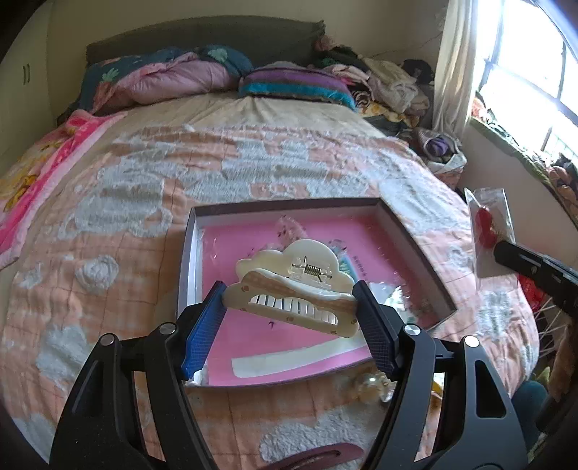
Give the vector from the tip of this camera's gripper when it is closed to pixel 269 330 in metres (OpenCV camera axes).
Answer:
(-0.020, 0.068, 0.083)

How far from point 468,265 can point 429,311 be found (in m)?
0.174

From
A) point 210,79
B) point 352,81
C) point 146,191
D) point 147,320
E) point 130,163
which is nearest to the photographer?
point 147,320

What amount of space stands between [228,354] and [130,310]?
0.126 metres

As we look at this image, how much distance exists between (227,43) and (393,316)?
2018 millimetres

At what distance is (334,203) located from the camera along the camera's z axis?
34.0cm

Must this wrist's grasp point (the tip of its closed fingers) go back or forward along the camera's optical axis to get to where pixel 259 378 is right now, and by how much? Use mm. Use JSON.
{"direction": "forward", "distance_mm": 45}

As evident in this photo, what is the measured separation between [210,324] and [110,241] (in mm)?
292

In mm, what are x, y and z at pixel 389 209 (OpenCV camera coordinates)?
(166, -35, 339)

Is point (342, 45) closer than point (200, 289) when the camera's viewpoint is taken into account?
No

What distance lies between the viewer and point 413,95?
50.79 inches

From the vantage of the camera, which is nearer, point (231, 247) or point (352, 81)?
point (231, 247)

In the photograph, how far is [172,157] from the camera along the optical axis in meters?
0.431

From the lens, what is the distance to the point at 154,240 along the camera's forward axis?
274mm

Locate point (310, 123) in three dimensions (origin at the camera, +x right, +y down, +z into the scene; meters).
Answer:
(0.078, -0.374, 0.716)

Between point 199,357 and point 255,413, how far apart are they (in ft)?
0.471

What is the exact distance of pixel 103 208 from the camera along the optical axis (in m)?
0.302

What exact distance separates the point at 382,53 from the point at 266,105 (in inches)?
67.43

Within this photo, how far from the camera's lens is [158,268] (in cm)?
24.4

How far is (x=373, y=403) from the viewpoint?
168mm

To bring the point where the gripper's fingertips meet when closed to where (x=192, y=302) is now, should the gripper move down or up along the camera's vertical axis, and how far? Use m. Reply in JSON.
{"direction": "down", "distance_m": 0.042}

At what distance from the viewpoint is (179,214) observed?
318mm

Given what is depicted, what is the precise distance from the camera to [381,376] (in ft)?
0.552

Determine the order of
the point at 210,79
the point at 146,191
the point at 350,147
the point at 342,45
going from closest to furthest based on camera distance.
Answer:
the point at 146,191
the point at 350,147
the point at 210,79
the point at 342,45

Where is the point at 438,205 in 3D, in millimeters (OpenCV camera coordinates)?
(355, -58, 439)

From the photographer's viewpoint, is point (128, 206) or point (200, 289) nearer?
point (200, 289)

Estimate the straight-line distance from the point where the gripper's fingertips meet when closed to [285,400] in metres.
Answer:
0.129
